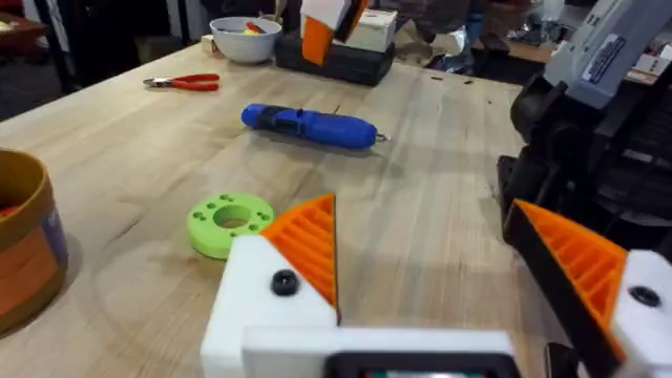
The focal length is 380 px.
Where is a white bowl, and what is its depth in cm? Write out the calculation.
Location: (244, 37)
Edge pixels: (214, 40), (275, 40)
Apparent size = 275 - 214 = 61 px
Actual size ≈ 12.6 cm
Depth = focal length × actual size / apparent size = 380 × 12.6 / 61 = 78.5 cm
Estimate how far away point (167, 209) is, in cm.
42.8
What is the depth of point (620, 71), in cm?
36.9
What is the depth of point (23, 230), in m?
0.270
